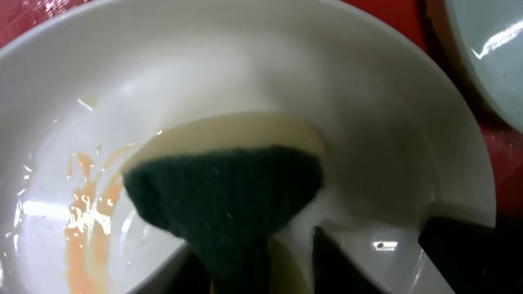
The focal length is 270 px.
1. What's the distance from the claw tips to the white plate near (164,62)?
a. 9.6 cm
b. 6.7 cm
b
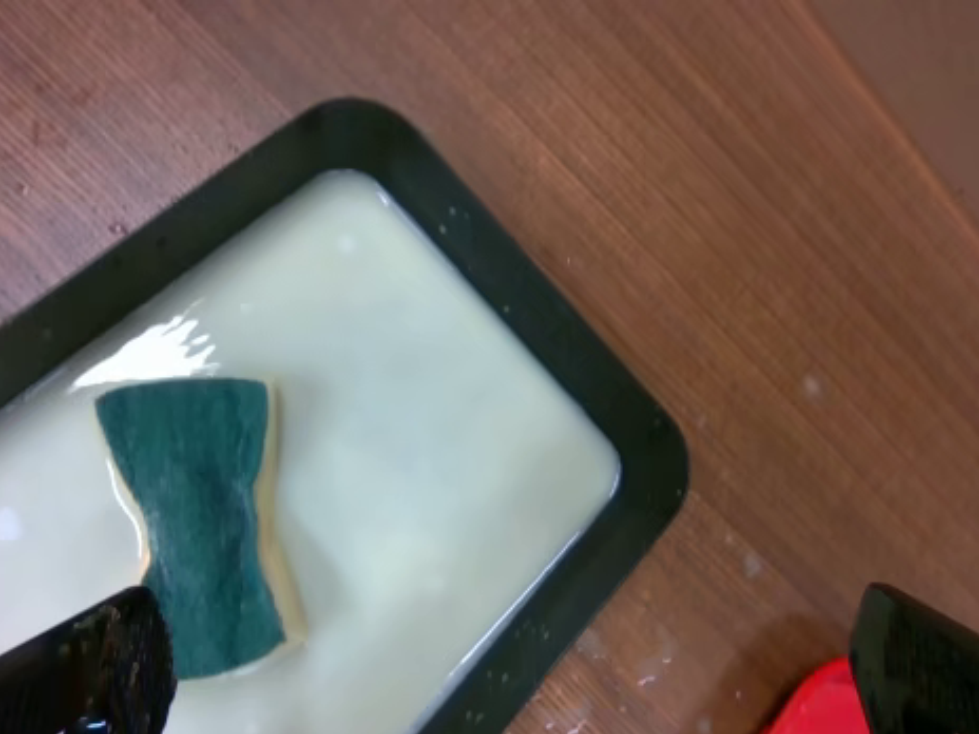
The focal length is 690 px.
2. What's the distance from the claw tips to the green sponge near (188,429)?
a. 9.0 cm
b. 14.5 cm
b
